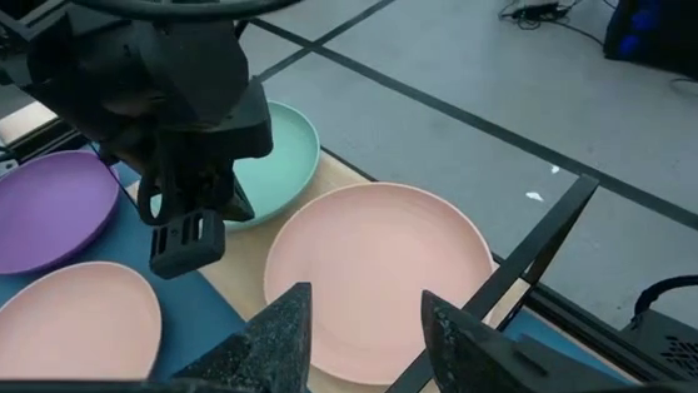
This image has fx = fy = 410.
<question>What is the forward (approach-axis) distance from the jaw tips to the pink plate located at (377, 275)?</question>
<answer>24.0 centimeters</answer>
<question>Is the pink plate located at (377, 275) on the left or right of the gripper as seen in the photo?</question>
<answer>right</answer>
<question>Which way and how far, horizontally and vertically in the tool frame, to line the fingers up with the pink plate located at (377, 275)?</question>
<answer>right by 4.0 centimeters; down by 11.9 centimeters</answer>
